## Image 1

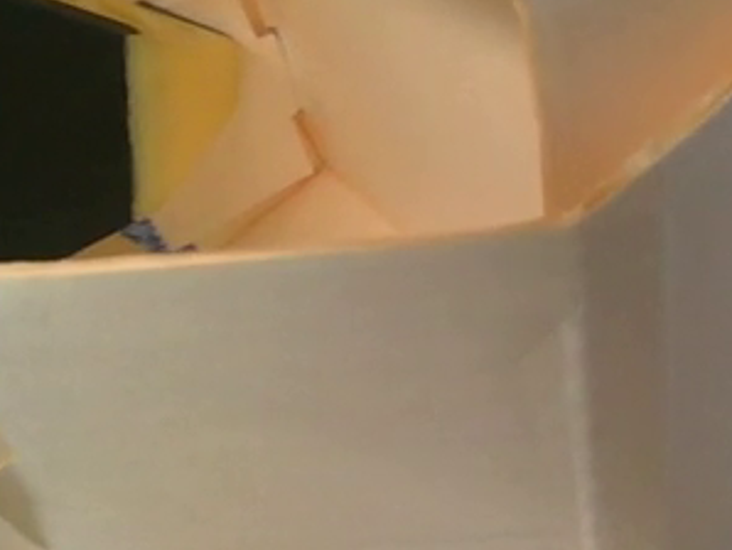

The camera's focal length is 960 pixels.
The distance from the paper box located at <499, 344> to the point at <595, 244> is 0.01 m.
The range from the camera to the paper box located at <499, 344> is 0.06 m.
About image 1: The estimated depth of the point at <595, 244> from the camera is 0.06 m.
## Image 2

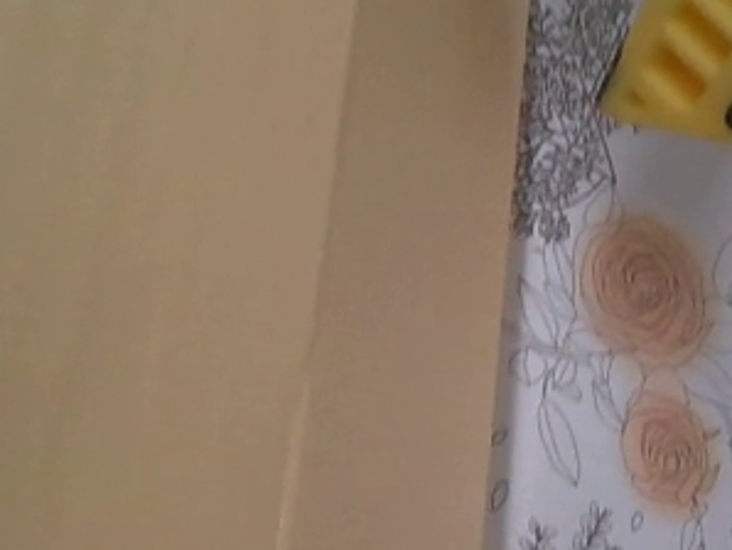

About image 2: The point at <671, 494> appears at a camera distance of 0.22 m.
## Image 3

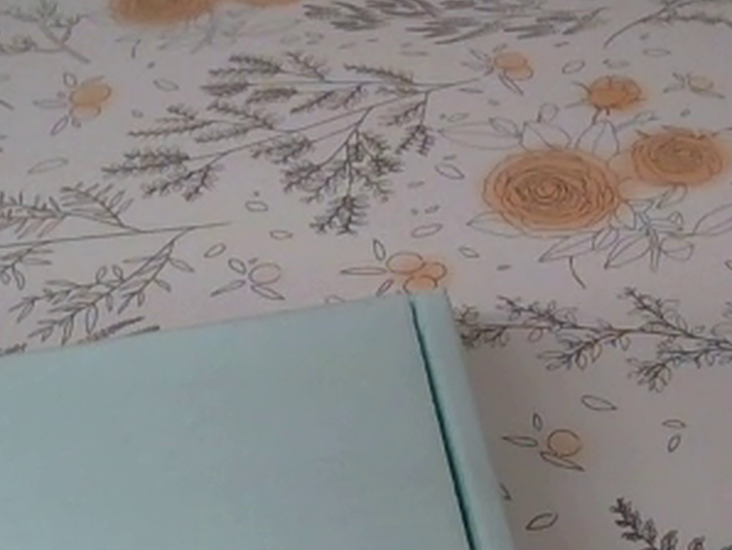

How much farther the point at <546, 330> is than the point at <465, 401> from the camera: 0.07 m.
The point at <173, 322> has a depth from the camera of 0.25 m.
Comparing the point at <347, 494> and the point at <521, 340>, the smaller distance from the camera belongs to the point at <347, 494>.
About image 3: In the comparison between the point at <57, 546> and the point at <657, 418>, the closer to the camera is the point at <57, 546>.
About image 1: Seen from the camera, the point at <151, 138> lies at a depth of 0.18 m.
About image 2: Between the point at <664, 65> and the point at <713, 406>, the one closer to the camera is the point at <664, 65>.
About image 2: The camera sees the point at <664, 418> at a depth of 0.23 m.
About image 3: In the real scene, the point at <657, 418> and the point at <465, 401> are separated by 0.07 m, point to point.
